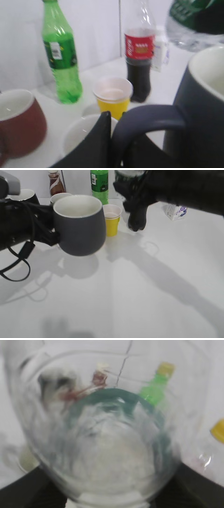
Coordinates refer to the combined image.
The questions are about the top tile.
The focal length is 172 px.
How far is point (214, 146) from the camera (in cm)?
7.3
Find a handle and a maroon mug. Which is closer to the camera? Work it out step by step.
Handle: pixel (150, 117), depth ≈ 8.0 cm
Maroon mug: pixel (19, 122), depth ≈ 26.1 cm
Comparison: 8.0 < 26.1
Closer: handle
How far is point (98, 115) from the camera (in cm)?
24.8
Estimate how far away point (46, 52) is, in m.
0.346
